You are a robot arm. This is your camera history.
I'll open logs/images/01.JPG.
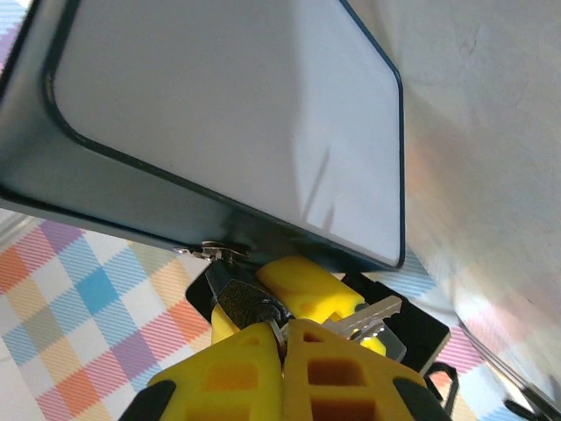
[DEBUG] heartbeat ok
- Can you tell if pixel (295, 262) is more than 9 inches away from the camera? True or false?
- false
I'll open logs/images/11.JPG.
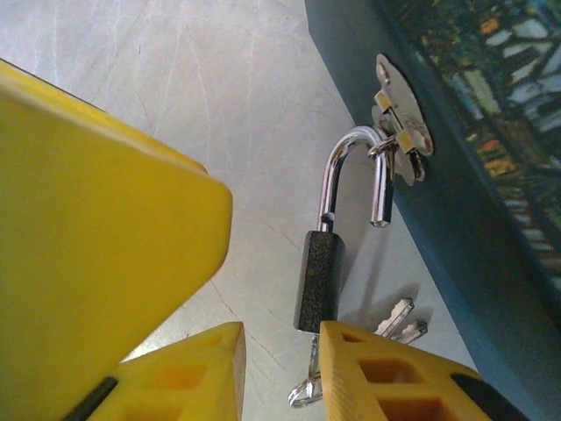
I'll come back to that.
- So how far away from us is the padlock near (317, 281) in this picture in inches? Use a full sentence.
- In this image, the depth of the padlock near (317, 281) is roughly 3.7 inches.
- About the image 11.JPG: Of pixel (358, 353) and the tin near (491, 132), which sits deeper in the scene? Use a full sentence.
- Between pixel (358, 353) and the tin near (491, 132), the object deeper in the scene is pixel (358, 353).
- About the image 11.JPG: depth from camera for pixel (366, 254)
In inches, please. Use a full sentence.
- The camera sees pixel (366, 254) at a depth of 4.9 inches.
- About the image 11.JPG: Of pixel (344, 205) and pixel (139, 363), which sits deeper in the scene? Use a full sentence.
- Between pixel (344, 205) and pixel (139, 363), the more distant from the lens is pixel (344, 205).
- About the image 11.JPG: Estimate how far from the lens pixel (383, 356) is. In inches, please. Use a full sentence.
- The image puts pixel (383, 356) at a depth of 2.8 inches.
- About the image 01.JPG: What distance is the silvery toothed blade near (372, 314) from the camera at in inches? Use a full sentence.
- The z-distance from the camera to the silvery toothed blade near (372, 314) is 4.9 inches.
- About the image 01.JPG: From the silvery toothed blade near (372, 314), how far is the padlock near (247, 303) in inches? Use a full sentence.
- As the crow flies, the silvery toothed blade near (372, 314) to the padlock near (247, 303) is 1.8 inches.
